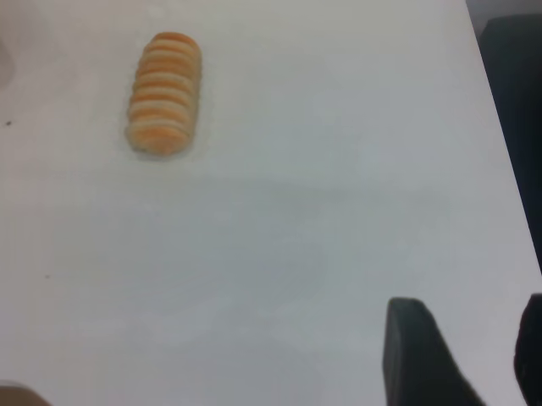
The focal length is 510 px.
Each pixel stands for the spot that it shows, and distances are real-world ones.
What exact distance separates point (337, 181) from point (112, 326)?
0.250 m

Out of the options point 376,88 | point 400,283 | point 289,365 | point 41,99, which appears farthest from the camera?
point 376,88

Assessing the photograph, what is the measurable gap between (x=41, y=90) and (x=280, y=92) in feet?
0.813

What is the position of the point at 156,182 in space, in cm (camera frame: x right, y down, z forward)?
(-10.5, -2.4, 49.2)

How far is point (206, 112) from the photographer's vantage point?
0.541m

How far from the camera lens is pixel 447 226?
50.1 centimetres

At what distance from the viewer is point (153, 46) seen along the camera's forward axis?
53.1cm

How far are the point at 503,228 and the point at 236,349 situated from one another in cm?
28.6

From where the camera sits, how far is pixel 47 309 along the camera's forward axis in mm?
420

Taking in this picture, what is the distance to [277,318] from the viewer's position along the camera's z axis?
0.437 metres

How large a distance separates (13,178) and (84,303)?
0.143 m

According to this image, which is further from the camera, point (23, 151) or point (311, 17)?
point (311, 17)

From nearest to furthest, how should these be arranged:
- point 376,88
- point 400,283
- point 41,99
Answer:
point 400,283, point 41,99, point 376,88

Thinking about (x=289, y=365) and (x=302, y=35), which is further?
(x=302, y=35)

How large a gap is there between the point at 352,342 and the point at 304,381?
54 millimetres

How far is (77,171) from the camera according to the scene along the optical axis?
1.603 ft

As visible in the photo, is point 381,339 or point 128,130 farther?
point 128,130

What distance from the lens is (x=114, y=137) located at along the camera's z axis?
512 mm

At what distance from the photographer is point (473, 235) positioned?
19.65 inches

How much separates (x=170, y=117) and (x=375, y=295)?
0.248m

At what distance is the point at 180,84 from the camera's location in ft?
1.663

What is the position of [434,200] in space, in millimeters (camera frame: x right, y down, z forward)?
(168, -7, 515)

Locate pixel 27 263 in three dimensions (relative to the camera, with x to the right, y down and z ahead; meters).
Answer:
(-0.201, 0.047, 0.438)
